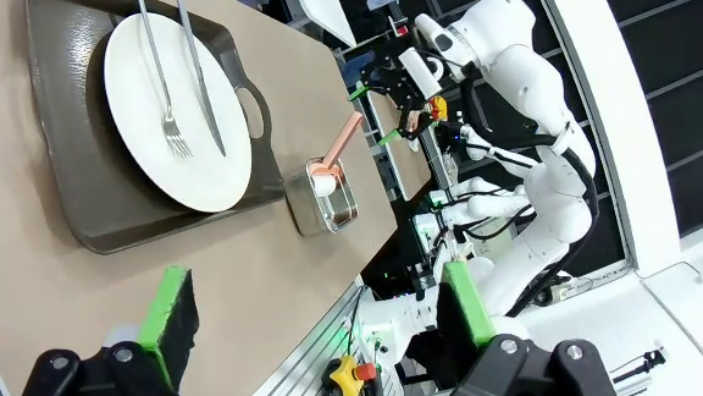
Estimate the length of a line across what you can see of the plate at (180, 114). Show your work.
Physical span ≈ 25.0 cm
Edge pixels: (129, 17), (225, 209)
Span in pixels = √((225 - 129)² + (209 - 17)²) = 215 px
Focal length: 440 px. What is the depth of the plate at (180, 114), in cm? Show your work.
Depth = focal length × physical span / span in pixels = 440 × 25.0 / 215 = 51.2 cm
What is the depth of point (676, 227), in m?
3.682
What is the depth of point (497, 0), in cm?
66.2
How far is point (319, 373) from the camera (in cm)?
87.7
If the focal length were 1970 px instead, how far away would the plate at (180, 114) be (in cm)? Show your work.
Depth = focal length × physical span / span in pixels = 1970 × 25.0 / 215 = 229.1 cm
